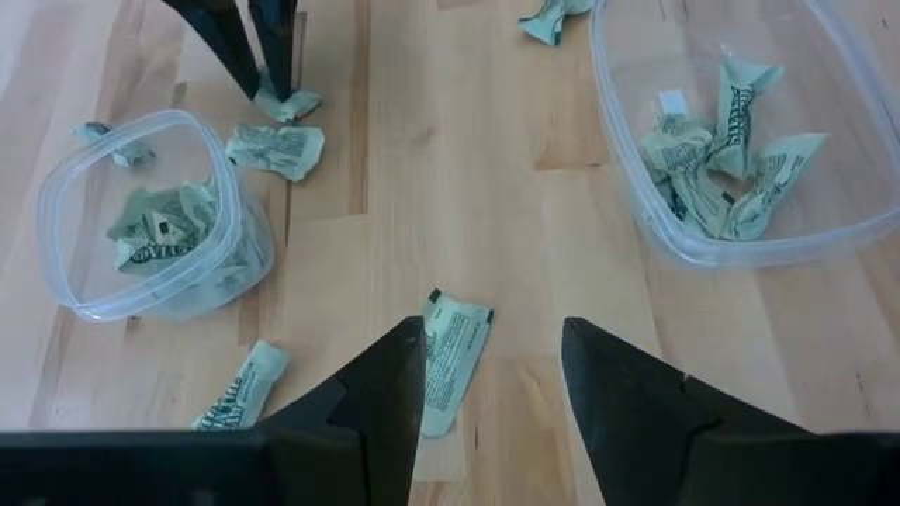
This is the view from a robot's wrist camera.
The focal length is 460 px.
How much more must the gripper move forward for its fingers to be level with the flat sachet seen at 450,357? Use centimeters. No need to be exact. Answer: ~8 centimeters
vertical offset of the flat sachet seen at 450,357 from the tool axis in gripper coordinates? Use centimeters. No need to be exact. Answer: down 6 centimeters
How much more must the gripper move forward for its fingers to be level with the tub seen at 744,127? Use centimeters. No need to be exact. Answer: ~12 centimeters
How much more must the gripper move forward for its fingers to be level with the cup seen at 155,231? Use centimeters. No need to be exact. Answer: ~10 centimeters
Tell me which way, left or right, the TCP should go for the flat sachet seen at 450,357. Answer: left
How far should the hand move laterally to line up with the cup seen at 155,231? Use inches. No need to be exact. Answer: left 6 inches
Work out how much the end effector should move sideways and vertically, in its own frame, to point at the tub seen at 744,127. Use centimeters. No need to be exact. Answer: right 12 centimeters, up 4 centimeters
